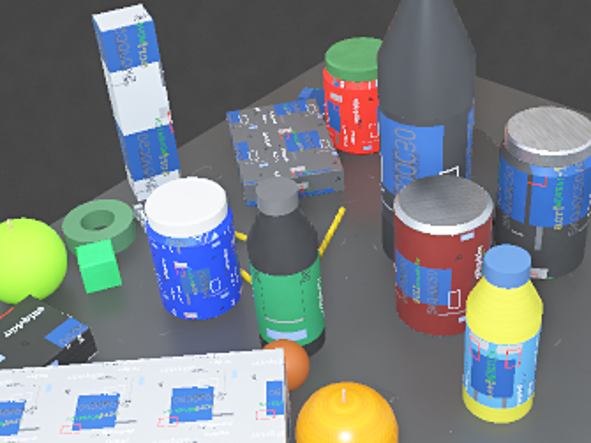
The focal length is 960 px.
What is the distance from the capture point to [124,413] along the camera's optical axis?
644 millimetres

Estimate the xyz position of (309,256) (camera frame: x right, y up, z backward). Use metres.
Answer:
(0.010, -0.026, -0.701)

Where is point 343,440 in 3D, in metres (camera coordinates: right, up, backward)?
(0.031, -0.140, -0.616)

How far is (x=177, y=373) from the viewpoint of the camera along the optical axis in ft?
2.20

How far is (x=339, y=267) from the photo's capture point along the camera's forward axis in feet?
2.75

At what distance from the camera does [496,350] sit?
0.65 metres

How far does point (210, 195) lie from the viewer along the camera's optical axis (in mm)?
762

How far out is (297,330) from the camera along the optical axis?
73.4 centimetres

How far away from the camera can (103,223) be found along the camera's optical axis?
913mm

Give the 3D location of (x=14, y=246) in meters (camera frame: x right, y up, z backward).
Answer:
(-0.230, -0.020, -0.792)

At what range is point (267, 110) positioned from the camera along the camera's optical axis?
1012 millimetres

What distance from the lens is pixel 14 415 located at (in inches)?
25.62
